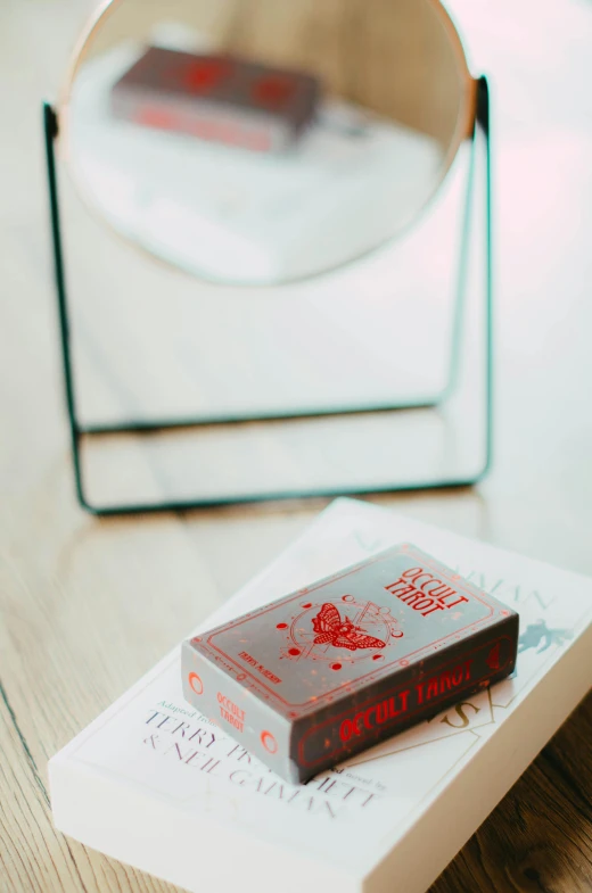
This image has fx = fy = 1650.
Query: What depth would a depth sensor at the camera report for the red and grey box at pixel (348, 660)?
A. 337mm B. 594mm
Result: B
Query: From where this photo was taken, how far away is the point at (222, 501)?
A. 841mm B. 194mm C. 93mm D. 404mm
Result: A
Query: Taking depth into account, what's the distance between the red and grey box at pixel (348, 660) and the point at (359, 519)?
A. 557mm B. 155mm C. 294mm D. 1055mm
Result: B
Query: What's the depth of the point at (15, 623) in this frame?
A. 429mm B. 748mm C. 1304mm D. 2274mm
Result: B
Query: camera distance: the point at (157, 729) less than the point at (359, 519)?
A. No B. Yes
Result: B
Query: What is the distance between the point at (222, 501) and the point at (157, 729), measured point to point?
A. 383mm B. 240mm
Result: B
